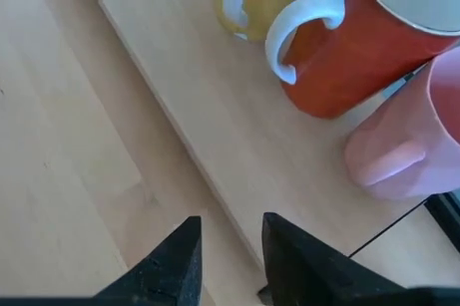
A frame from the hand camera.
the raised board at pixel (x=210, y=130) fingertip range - 17.0 centimeters
